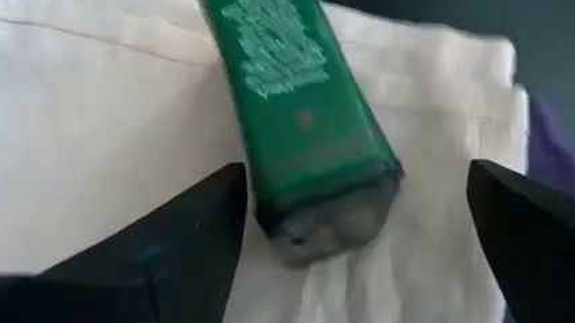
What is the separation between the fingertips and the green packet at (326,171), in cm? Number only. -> 1.9
